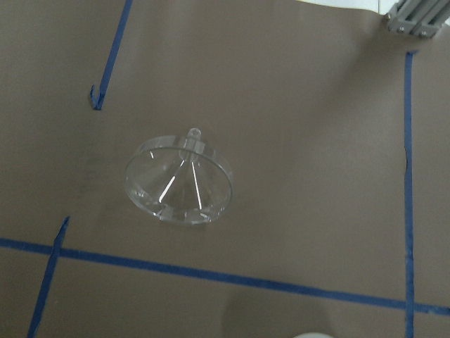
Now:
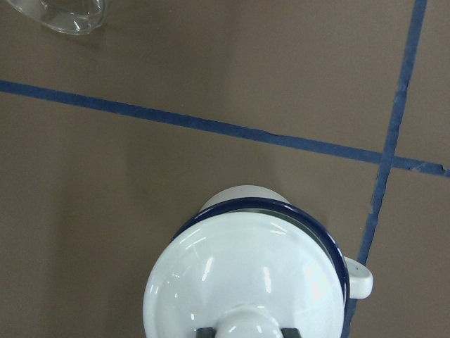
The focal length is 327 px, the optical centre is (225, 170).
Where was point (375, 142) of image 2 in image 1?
[399, 293]
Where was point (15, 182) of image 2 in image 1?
out of view
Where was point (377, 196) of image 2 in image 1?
[409, 336]
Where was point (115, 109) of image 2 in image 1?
[205, 276]
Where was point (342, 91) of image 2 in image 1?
[369, 256]
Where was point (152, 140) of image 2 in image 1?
[234, 299]
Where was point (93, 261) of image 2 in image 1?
out of view
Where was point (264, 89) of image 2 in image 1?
[315, 256]
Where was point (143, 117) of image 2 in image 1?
[227, 281]
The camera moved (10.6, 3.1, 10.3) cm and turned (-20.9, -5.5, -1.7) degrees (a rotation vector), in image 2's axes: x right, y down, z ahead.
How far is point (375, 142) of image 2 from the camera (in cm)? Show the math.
Match in image 1: (399, 293)
Lens distortion: small
Without the rotation = (399, 293) rotated by (20.9, 5.5, 1.7) degrees = (426, 177)
Parallax in x = 426 - 375 = 51 px
Pixels from centre = 426 - 225 = 201 px
Depth = (focal length * move right - pixels from centre * move ahead) / parallax = (327 * 10.6 - 201 * 10.3) / 51 = (3466.2 - 2070.3) / 51 = 1395.9 / 51 = 27.4 cm
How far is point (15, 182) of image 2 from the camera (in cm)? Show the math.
Match in image 1: out of view, so can't triangulate
Depth ~ 28.6 cm
